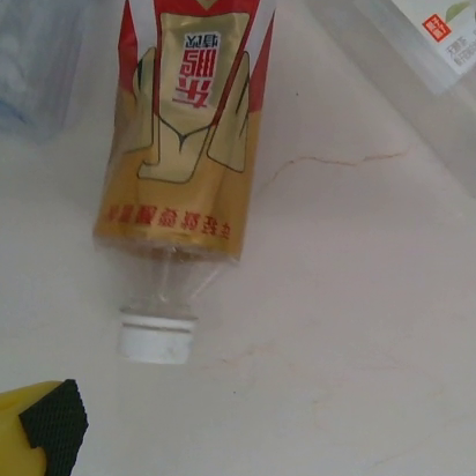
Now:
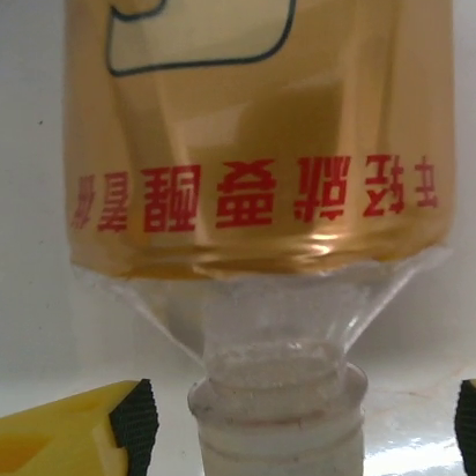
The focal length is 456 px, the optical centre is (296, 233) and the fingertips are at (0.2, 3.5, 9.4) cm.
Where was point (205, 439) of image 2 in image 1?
[123, 321]
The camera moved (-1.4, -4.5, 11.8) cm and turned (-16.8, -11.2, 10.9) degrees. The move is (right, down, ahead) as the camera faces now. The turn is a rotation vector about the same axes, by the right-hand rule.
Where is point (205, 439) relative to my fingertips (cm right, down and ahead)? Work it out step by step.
Same point in image 1: (123, 321)
Lens distortion: small
With the camera's turn undone = (123, 321) rotated by (16.8, 11.2, -10.9) degrees = (227, 206)
Parallax in y = 206 - 439 = -233 px
Pixels from centre = 206 - 233 = -27 px
Depth = (focal length * move down - pixels from centre * move ahead) / parallax = (456 * (-4.5) - (-27) * 11.8) / (-233) = (-2052 - (-318.6)) / (-233) = -1733.4 / (-233) = 7.4 cm
Right of the camera = (x - centre x) * depth / focal length = (205 - 296) * 7.4 / 456 = -1.5 cm
Down from the camera = (y - centre y) * depth / focal length = (439 - 233) * 7.4 / 456 = 3.3 cm
Offset = (right, down, depth) - fingertips = (-1.5, 3.3, 7.4) - (0.2, 3.5, 9.4) = (-1.7, -0.2, -2.0) cm
Between the fingers? yes
